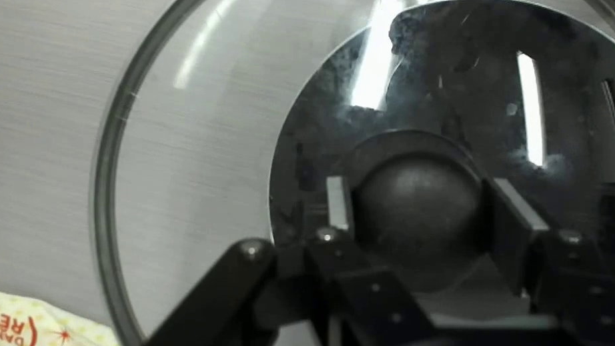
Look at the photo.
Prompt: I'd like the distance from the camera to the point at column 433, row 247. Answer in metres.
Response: 0.153 m

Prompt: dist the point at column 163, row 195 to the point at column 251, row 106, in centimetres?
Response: 11.6 cm

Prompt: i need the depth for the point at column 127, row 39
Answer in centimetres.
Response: 44.9 cm

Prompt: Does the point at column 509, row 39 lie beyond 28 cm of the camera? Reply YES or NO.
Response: NO

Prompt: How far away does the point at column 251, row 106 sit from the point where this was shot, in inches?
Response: 17.0 in

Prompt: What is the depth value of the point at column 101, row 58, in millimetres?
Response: 456 mm

